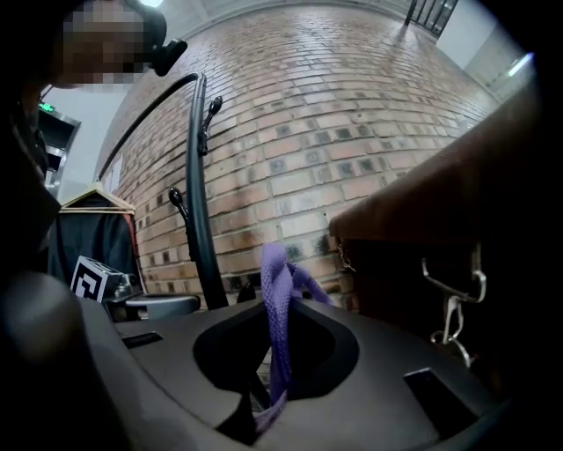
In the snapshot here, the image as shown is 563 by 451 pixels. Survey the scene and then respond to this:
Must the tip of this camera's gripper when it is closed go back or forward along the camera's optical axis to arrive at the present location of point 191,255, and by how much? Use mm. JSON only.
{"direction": "forward", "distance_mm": 37}

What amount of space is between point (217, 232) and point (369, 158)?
0.52 meters

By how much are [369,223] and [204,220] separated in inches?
6.46

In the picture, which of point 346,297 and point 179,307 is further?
point 346,297

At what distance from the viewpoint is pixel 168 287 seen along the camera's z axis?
42.4cm

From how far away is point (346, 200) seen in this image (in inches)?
13.61

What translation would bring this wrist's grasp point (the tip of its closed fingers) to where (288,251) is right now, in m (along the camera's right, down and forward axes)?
(0.026, 0.017, 0.254)

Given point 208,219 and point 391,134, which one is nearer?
point 208,219

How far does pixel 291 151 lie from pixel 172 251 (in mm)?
554

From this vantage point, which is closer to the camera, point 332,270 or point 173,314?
point 173,314

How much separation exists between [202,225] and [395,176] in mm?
503

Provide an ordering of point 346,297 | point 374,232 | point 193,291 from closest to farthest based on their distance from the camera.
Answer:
point 374,232 < point 346,297 < point 193,291

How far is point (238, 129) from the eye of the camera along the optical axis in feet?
1.34

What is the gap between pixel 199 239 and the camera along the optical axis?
0.14 meters

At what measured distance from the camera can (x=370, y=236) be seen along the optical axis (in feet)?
0.28

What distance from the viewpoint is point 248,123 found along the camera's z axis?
40.4cm

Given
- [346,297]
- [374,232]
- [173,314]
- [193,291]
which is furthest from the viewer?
[193,291]

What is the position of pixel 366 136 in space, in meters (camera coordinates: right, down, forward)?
(0.274, -0.288, 0.345)

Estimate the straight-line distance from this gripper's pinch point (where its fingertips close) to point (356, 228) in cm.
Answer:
9.0

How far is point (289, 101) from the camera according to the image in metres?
0.39

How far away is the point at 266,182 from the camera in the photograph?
1.249ft

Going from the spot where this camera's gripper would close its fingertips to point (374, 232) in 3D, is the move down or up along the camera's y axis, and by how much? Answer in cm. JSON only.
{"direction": "up", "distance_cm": 4.8}

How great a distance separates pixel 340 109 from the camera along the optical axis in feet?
1.18

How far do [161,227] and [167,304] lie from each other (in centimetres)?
47.1

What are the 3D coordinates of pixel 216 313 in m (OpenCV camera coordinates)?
(-0.040, 0.054, 0.069)

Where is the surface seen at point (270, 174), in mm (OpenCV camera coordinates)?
(-34, -150, 379)

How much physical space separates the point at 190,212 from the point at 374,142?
1.706 ft
